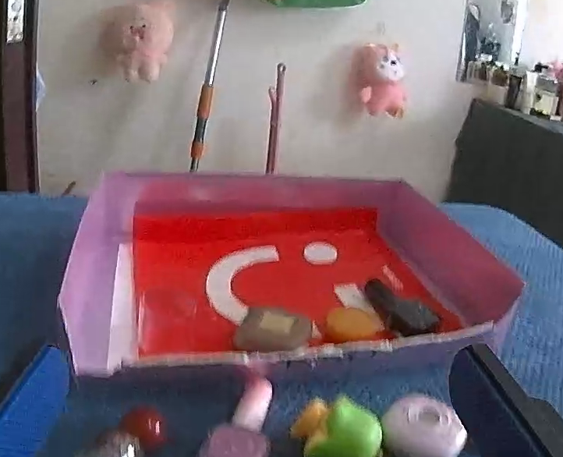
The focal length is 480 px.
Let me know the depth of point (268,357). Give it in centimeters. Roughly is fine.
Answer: 27
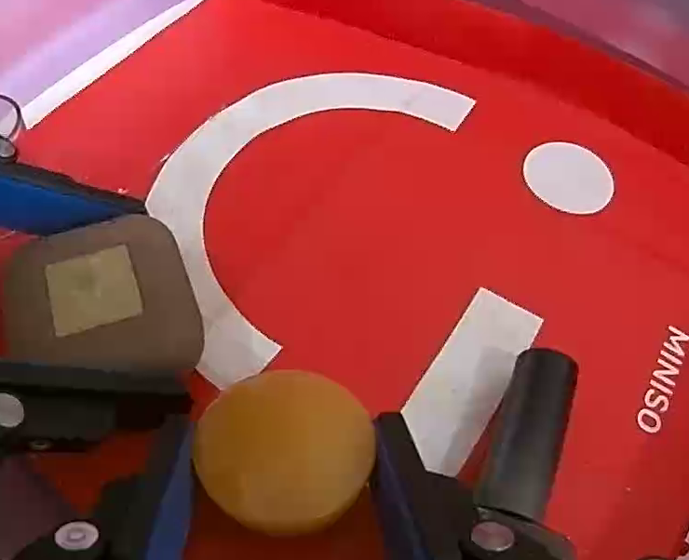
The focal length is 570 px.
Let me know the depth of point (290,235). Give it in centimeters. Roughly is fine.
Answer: 17
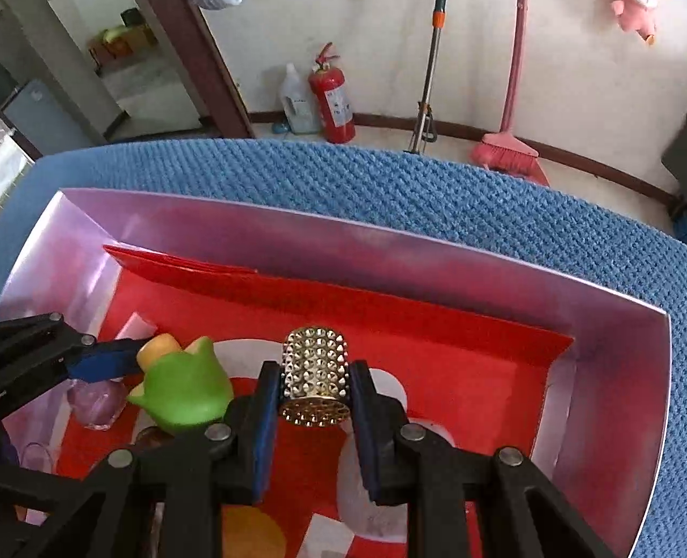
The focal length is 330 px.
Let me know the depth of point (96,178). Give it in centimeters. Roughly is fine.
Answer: 26
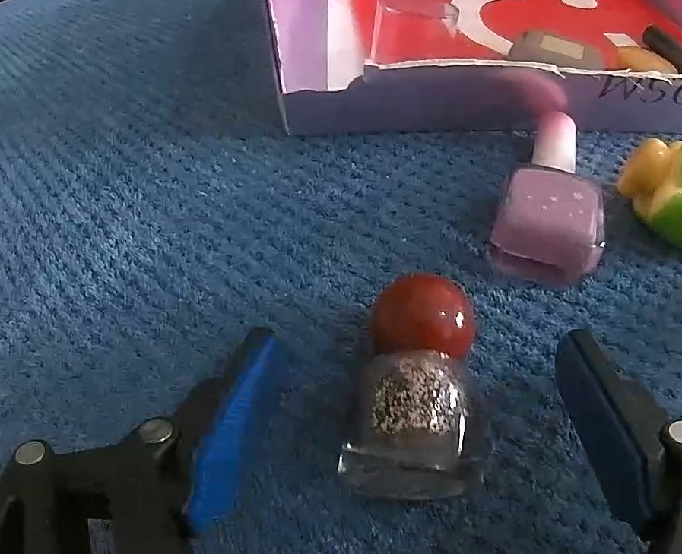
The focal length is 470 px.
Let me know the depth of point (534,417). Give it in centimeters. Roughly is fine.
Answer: 11
